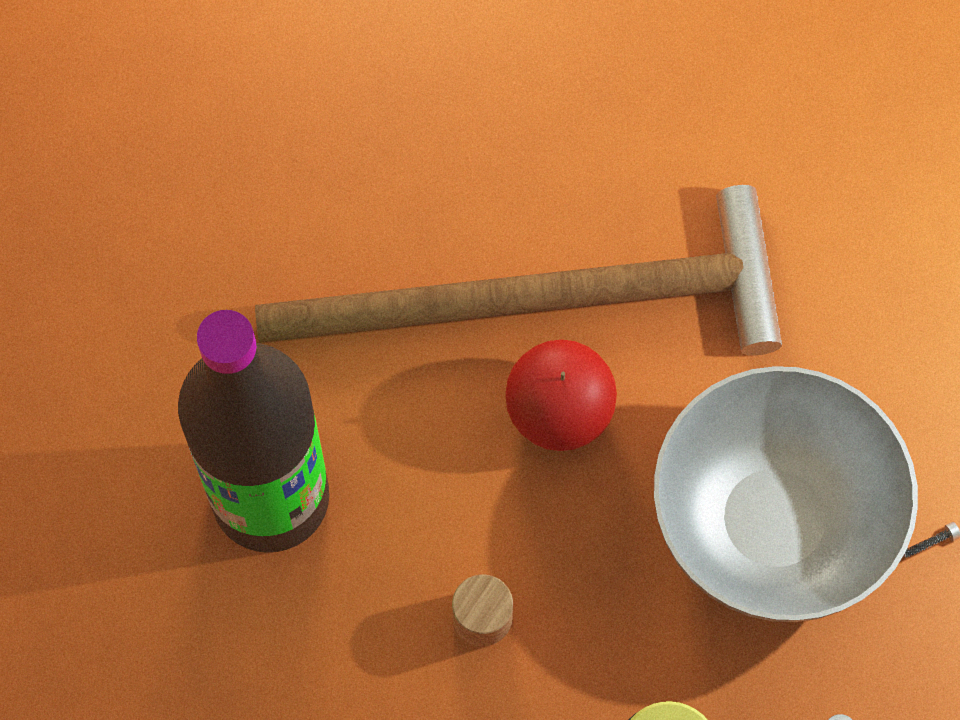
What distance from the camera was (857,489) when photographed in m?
1.585

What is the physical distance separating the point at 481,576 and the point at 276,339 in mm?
212

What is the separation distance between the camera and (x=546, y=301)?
1620mm

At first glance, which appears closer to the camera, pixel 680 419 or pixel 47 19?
pixel 680 419

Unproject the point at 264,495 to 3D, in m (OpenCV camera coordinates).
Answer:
(-0.127, 0.080, 1.466)

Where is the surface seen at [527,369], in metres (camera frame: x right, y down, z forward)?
(0.030, 0.006, 1.566)

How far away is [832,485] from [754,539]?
62mm

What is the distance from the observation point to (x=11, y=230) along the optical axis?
1.659 meters

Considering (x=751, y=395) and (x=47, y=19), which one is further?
(x=47, y=19)

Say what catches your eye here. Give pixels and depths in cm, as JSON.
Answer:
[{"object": "hammer", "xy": [563, 290], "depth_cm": 161.9}, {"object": "cylinder", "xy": [482, 610], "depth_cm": 153.8}]

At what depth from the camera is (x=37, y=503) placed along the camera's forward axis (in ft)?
5.240

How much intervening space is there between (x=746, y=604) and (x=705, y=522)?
6.7 cm

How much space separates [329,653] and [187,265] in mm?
279

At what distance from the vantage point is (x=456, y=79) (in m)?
1.696

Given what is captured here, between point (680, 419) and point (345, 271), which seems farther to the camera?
point (345, 271)

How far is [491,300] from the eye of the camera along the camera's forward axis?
5.306 ft

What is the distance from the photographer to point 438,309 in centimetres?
161.6

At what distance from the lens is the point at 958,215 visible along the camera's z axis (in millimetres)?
1663
